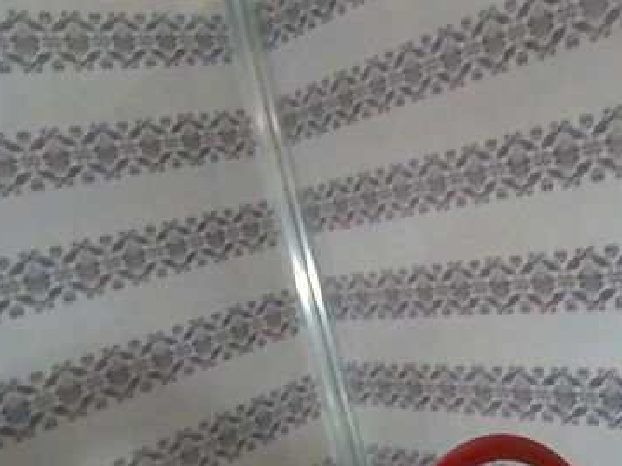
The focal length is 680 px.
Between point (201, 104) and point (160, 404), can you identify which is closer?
point (160, 404)

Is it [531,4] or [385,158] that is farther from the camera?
[385,158]

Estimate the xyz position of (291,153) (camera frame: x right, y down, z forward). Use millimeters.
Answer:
(-25, -115, 1021)

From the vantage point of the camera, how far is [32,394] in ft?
2.615

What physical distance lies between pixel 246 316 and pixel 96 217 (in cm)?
24.4

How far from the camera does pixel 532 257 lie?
0.742m

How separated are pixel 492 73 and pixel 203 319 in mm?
489

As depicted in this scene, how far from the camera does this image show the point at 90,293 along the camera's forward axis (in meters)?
0.849

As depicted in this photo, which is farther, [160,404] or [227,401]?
[227,401]

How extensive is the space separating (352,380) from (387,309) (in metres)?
0.154

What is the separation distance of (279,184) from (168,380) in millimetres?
319

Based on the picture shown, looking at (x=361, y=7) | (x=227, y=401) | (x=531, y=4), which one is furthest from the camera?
(x=227, y=401)

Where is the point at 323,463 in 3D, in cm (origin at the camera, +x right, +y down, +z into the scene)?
(1.9, 35.3, 102.6)

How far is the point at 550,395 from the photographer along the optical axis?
759 mm

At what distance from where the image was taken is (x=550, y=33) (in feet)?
2.232

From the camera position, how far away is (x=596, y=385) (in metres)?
0.708

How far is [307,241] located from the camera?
3.365 feet

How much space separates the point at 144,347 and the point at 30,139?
279 millimetres

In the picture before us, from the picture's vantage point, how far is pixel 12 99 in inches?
32.32

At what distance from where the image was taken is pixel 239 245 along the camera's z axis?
98.2 cm

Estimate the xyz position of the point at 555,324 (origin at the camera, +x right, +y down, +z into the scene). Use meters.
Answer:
(0.274, 0.103, 0.735)

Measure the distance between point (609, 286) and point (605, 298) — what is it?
14 mm

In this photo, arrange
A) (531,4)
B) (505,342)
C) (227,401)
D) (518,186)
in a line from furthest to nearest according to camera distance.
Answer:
(227,401), (505,342), (518,186), (531,4)
